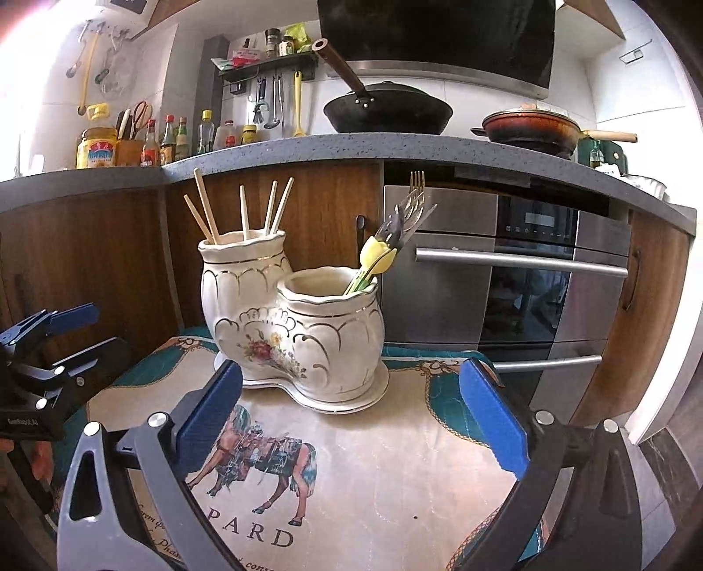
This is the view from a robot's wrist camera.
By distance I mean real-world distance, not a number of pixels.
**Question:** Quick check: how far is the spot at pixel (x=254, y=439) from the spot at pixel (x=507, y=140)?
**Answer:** Approximately 841 millimetres.

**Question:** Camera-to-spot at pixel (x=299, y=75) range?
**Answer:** It's roughly 774 millimetres from the lens.

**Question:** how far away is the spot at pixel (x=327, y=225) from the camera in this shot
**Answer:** Its depth is about 451 millimetres.

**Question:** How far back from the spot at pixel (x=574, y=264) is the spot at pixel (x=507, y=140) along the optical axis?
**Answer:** About 214 millimetres further away.

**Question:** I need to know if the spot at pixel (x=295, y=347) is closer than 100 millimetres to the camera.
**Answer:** Nope

